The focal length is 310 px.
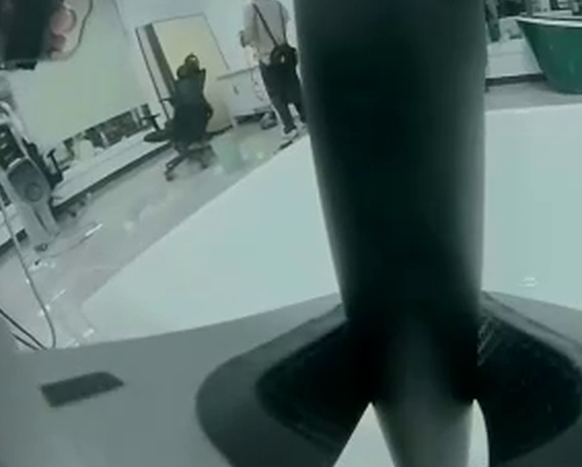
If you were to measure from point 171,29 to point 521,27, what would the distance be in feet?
14.13

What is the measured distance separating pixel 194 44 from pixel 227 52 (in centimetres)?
47.0

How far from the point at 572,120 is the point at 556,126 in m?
0.04

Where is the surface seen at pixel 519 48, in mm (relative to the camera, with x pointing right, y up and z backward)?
(1928, 1606, -1886)

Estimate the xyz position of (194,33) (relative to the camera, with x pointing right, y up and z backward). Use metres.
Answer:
(-1.554, 2.589, -4.016)

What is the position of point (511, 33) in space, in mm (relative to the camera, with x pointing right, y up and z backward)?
(1933, 1827, -1962)

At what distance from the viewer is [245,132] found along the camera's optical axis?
368.4 centimetres

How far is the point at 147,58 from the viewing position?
4006mm

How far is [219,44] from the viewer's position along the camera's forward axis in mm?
4162

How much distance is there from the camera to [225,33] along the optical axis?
3.97 metres

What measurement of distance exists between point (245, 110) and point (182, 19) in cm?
163.5

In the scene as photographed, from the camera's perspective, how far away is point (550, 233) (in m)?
0.50

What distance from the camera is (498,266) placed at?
1.926ft

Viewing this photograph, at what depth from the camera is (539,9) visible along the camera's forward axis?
5.443ft

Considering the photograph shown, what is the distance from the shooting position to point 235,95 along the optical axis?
396.8 centimetres

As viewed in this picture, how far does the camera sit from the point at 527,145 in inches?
17.95
